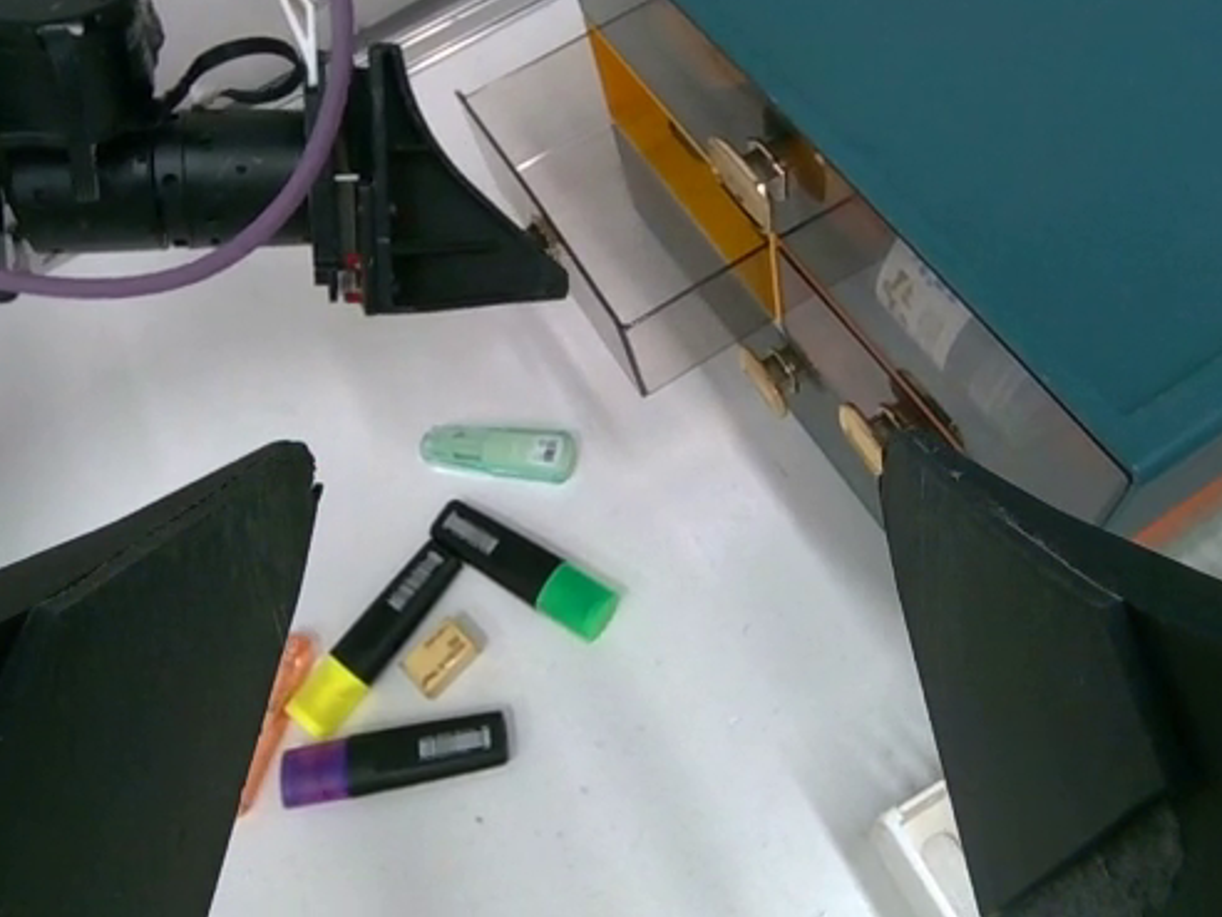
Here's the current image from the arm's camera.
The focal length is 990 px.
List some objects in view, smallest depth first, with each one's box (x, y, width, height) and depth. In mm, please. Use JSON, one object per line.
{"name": "transparent drawer box", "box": [782, 199, 346, 323], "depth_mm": 331}
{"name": "yellow black marker", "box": [286, 542, 176, 196], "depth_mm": 465}
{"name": "small wooden block", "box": [400, 619, 82, 79], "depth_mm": 467}
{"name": "green black marker", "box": [432, 502, 186, 139], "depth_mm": 469}
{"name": "transparent drawer box", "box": [743, 328, 151, 196], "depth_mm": 469}
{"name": "transparent drawer box", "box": [462, 40, 310, 353], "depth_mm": 564}

